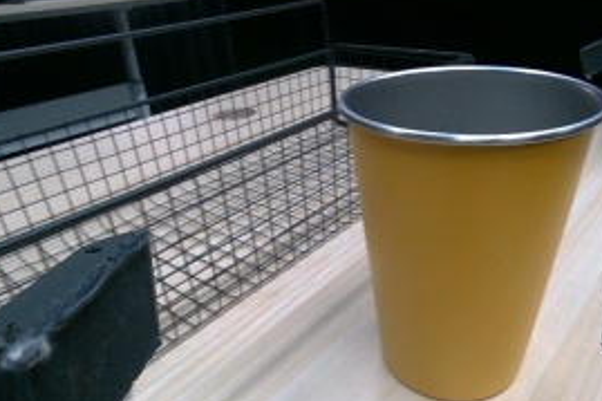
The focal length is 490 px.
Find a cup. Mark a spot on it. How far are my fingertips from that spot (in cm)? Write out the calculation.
Where the fingertips would meet: at (379, 249), depth ~ 11.4 cm
Cup: at (468, 227), depth ~ 14.0 cm
Ahead = object depth - fingertip depth = 14.0 - 11.4 = 2.6 cm
Right of the fingertips ~ 2.8 cm
Down from the fingertips ~ -0.5 cm
Distance = sqrt(ahead**2 + right**2 + down**2) = sqrt(2.6**2 + 2.8**2 + (-0.5)**2) = 3.9 cm
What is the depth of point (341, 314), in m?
0.239
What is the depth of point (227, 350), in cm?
22.0
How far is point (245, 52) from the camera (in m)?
1.641
